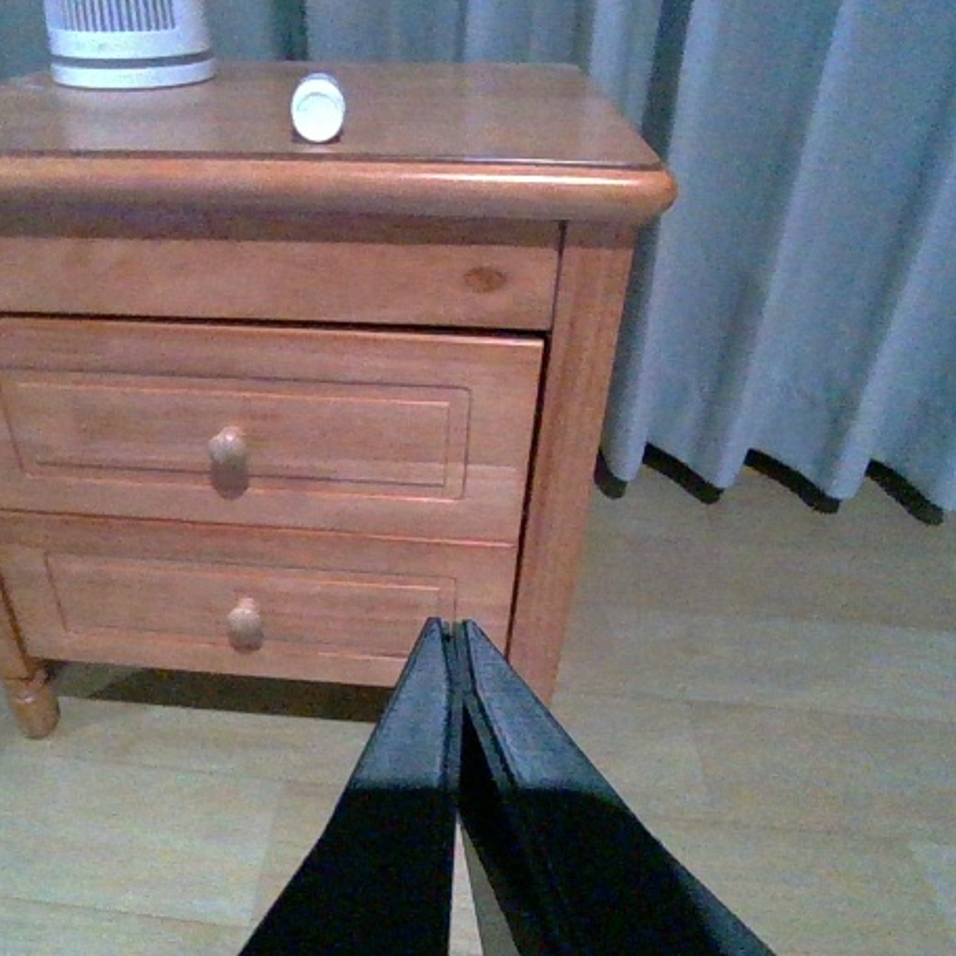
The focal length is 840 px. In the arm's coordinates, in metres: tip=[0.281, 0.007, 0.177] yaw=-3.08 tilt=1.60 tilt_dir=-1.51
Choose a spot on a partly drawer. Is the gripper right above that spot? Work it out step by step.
Partly drawer: at (147, 264)
Spot straight below the gripper: below the image
Error right in the image ≈ -0.142 m
Error up in the image ≈ 0.398 m
Image right, in the arm's axes = (cos(yaw), sin(yaw)) = (cos(-3.08), sin(-3.08)) = (-0.998, -0.062)
Image up, in the arm's axes = (-sin(yaw), cos(yaw)) = (0.062, -0.998)
Move = error right * image right + error up * image up = -0.142 * (-0.998, -0.062) + 0.398 * (0.062, -0.998) = (0.166, -0.388) m
New position = tip + move = (0.281, 0.007) + (0.166, -0.388) = (0.447, -0.381) m
Length of the move = sqrt(0.166^2 + (-0.388)^2) = 0.422 m
Lined up (within 0.02 m)? 0.422 >= 0.02, so no
